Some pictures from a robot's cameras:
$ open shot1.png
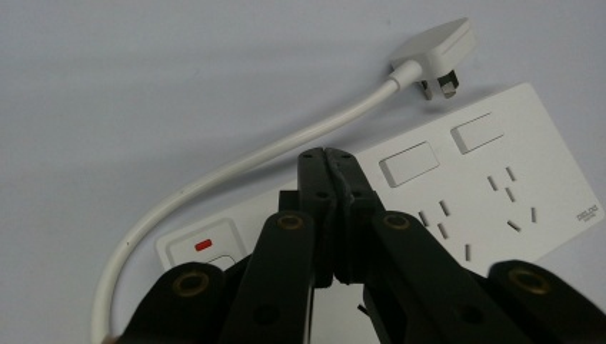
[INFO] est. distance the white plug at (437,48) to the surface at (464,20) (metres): 0.025
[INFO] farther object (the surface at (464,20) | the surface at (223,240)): surface at (464,20)
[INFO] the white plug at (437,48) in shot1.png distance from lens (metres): 0.153
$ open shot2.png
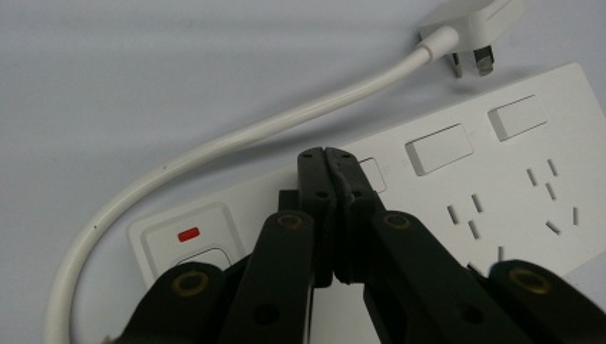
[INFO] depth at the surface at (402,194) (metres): 0.120
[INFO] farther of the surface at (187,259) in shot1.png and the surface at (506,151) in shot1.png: surface at (506,151) in shot1.png
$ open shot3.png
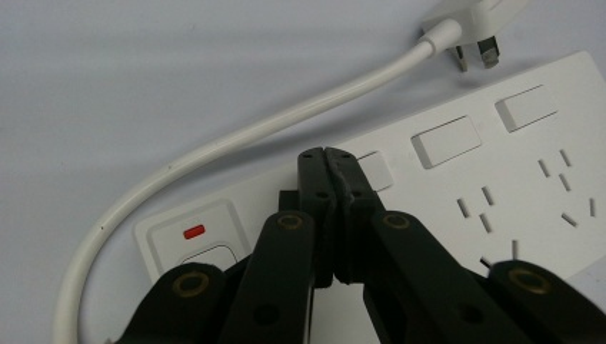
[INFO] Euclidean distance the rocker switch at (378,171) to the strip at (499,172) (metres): 0.053
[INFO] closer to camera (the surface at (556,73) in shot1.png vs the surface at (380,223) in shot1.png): surface at (380,223) in shot1.png
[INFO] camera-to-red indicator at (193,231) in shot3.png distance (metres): 0.100
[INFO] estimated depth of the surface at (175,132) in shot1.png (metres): 0.160
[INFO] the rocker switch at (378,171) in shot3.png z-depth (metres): 0.116
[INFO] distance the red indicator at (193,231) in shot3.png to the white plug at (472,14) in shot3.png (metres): 0.140
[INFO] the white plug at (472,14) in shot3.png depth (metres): 0.130
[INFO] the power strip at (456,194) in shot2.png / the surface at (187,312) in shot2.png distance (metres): 0.110
